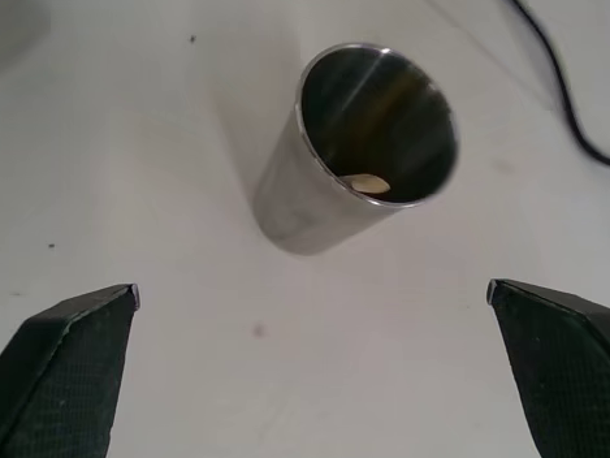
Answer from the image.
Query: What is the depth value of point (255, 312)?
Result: 23.7 cm
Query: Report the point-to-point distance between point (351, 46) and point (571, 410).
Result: 14.8 cm
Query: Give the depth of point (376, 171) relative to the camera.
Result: 23.4 cm
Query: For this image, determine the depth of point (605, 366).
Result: 6.8 cm
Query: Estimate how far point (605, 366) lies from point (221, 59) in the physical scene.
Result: 25.1 cm
